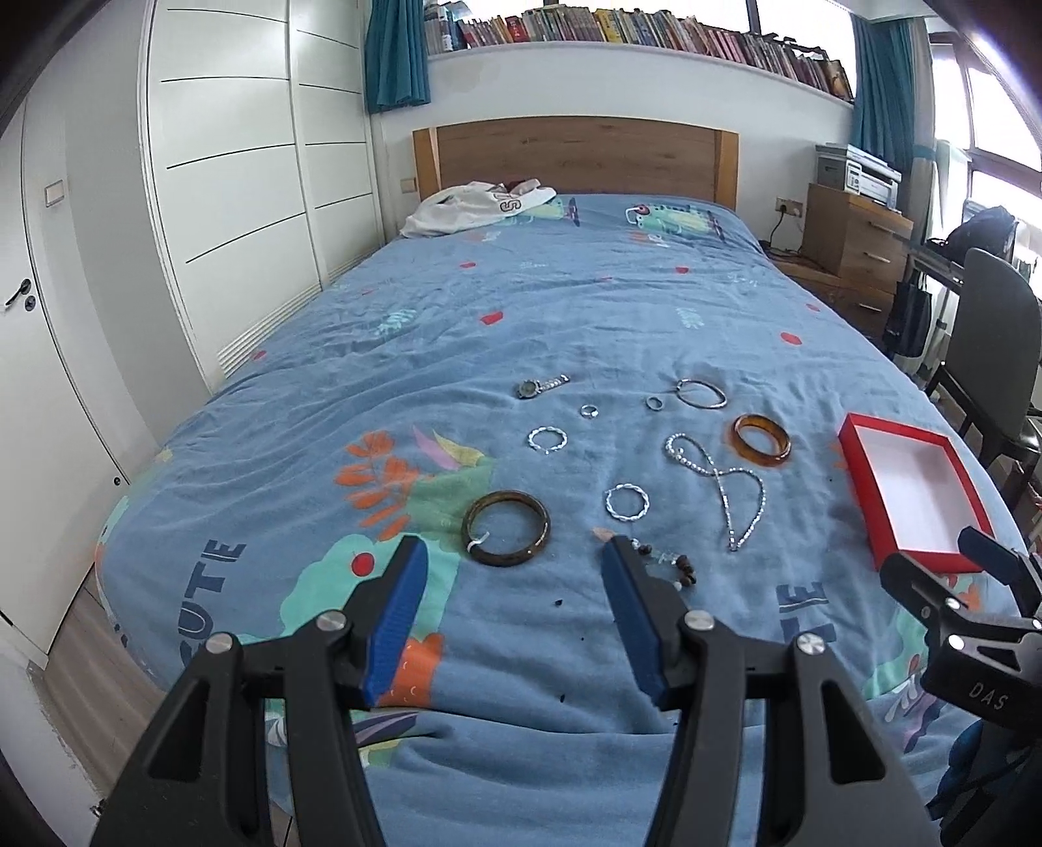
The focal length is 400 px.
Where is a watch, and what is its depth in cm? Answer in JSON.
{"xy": [529, 389], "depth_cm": 48.2}
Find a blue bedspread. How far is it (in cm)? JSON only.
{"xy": [378, 413], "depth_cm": 46.7}
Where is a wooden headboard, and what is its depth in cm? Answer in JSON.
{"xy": [562, 151], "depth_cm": 149.9}
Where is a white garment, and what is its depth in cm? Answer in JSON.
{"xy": [479, 204], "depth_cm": 136.4}
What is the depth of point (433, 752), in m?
0.195
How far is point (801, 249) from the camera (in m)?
1.568
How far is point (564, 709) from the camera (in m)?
0.220
